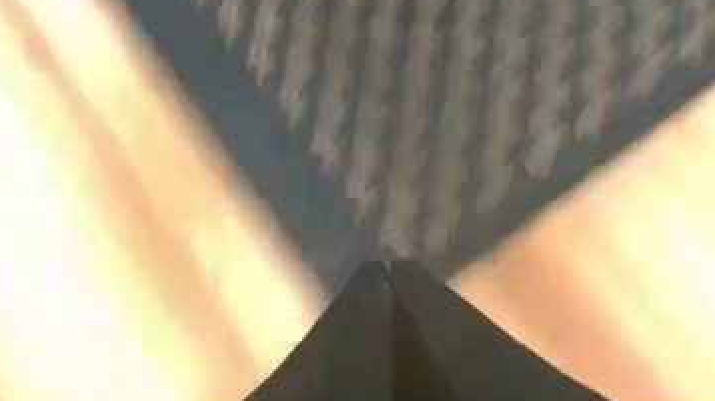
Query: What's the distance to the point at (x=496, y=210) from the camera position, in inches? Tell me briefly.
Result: Approximately 6.5 in.
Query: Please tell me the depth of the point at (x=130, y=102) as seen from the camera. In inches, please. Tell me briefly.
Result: Depth: 13.2 in.
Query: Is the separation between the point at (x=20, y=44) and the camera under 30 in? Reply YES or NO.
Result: YES.
